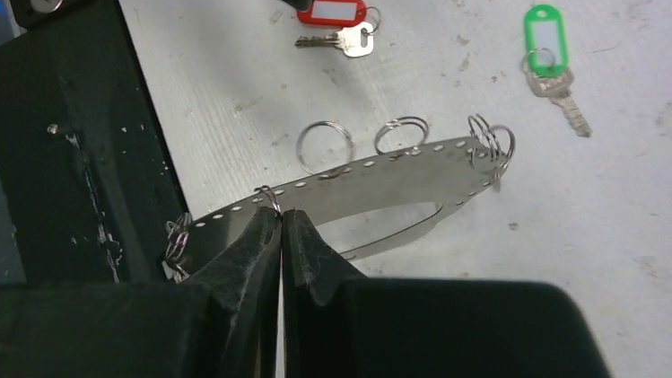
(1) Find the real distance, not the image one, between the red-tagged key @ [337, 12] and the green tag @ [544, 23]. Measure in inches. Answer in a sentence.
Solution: In the real scene, the red-tagged key @ [337, 12] and the green tag @ [544, 23] are separated by 5.2 inches, point to point.
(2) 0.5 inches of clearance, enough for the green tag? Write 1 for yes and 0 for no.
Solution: 0
